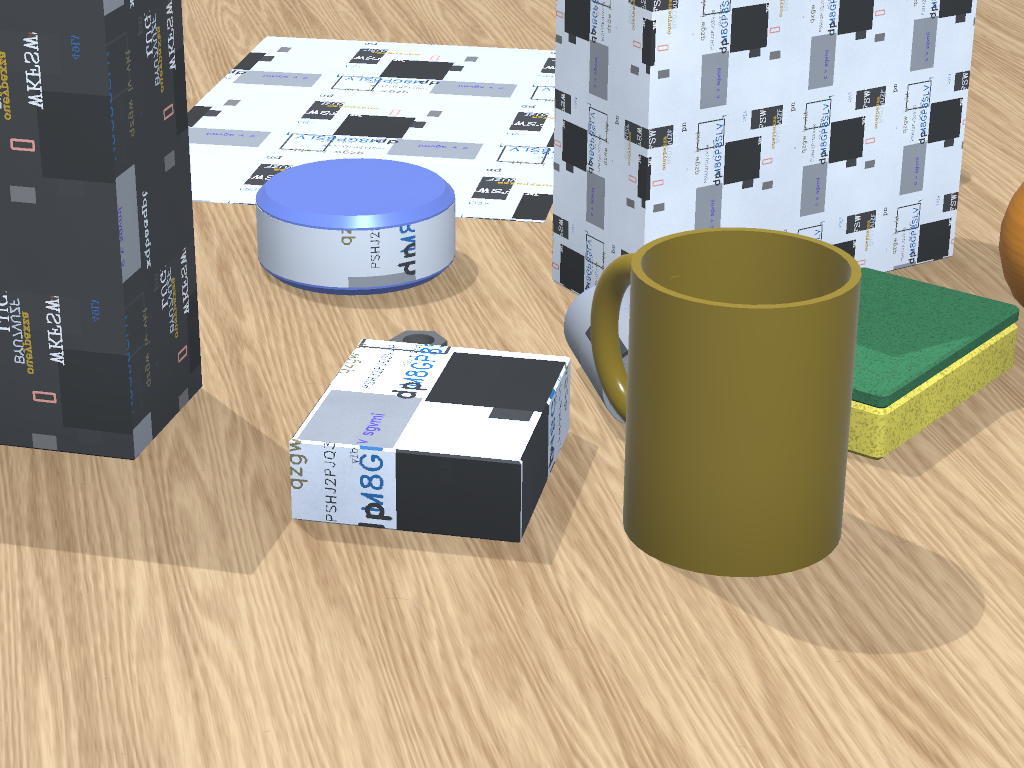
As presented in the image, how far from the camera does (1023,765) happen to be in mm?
587

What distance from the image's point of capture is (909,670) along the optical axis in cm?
63.2

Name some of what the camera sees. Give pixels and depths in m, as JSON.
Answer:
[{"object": "can", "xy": [355, 226], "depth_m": 0.886}]

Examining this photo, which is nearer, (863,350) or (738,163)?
(863,350)

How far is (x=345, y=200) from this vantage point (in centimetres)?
90.6

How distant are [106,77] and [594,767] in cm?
27.9

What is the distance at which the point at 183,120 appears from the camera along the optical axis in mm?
767

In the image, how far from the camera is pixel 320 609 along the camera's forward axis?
2.172 feet

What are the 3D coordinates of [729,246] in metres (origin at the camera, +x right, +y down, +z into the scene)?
(0.071, -0.045, 0.711)

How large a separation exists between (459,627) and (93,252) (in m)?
0.187

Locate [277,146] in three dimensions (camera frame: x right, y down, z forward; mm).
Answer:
(-118, -119, 1088)

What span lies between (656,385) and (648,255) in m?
0.047

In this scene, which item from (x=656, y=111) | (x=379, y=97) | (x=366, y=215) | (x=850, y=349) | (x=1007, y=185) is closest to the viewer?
(x=850, y=349)

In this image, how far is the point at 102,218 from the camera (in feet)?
2.365

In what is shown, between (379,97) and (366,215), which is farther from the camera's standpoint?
(379,97)

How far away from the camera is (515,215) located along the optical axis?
39.17 inches

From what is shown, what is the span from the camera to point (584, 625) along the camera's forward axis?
654mm

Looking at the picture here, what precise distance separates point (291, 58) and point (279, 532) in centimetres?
58.4
